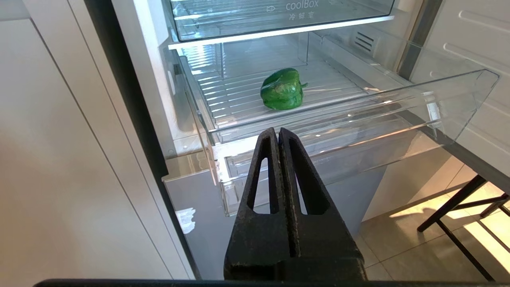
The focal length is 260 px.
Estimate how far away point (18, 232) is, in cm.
51.5
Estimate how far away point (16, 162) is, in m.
0.43
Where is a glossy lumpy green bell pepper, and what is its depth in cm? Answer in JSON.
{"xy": [282, 89], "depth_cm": 50.1}
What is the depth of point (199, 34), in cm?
44.1
